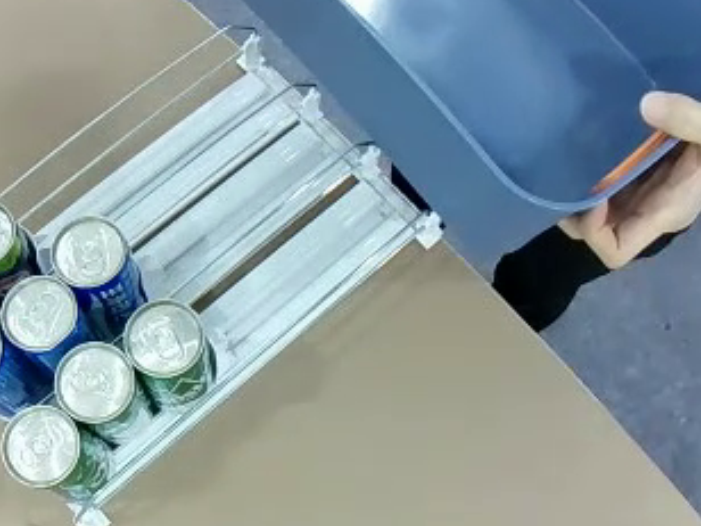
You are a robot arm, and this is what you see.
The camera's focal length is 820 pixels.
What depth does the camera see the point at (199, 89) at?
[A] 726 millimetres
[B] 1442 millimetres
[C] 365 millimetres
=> A
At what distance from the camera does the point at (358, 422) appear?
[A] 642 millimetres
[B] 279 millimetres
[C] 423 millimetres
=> A
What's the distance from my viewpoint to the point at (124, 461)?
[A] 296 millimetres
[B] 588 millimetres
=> B
